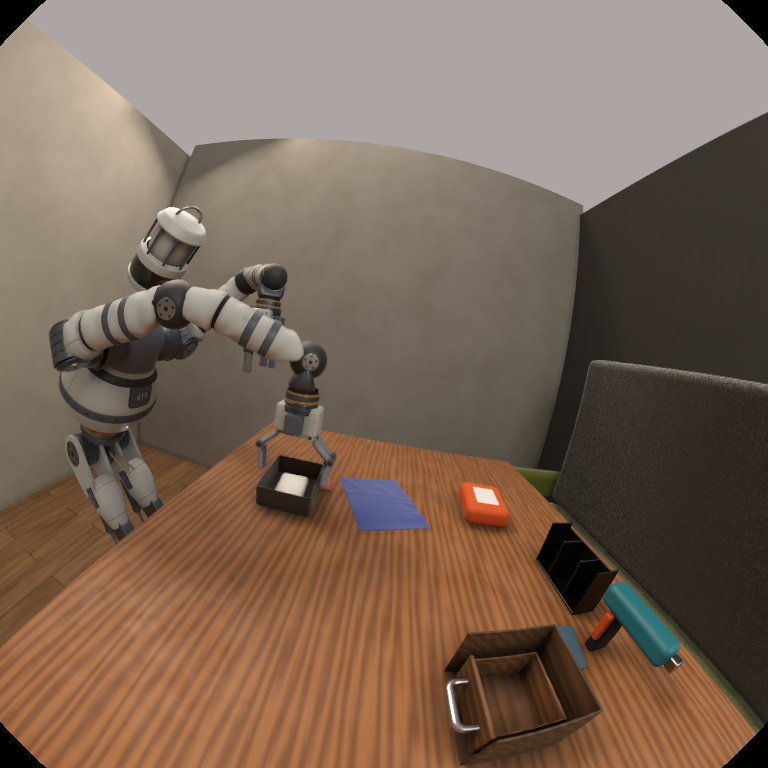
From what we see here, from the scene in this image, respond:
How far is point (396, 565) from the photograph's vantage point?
1.443 feet

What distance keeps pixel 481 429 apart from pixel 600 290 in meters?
1.18

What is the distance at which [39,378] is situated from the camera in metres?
0.91

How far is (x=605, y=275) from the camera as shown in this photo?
144.4 cm

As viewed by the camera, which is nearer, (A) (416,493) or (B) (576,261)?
(A) (416,493)

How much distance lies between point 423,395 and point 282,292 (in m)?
1.31

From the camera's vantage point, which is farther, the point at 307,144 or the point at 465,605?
the point at 307,144

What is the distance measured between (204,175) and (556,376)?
2.93 metres

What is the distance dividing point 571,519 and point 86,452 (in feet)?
6.41

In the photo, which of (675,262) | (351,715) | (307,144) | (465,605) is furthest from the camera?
(307,144)

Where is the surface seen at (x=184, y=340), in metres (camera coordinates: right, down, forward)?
(-0.608, -0.132, 0.798)

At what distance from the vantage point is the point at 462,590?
393mm

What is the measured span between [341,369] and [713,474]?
1875 millimetres

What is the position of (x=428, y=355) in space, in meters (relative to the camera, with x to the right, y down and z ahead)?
(0.269, -0.172, 1.844)

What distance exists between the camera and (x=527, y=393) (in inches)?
73.94

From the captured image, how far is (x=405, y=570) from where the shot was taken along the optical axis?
430mm

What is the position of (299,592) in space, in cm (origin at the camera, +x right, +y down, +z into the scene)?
(-11.4, 28.1, 33.9)

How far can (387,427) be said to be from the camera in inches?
74.89

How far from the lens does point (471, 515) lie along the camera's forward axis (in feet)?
1.95

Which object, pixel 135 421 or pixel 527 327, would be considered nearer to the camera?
pixel 135 421

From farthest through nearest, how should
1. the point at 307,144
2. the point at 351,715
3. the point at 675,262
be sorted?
the point at 307,144
the point at 675,262
the point at 351,715

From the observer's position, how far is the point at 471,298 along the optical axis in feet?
5.90

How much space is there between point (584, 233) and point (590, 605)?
7.294 ft
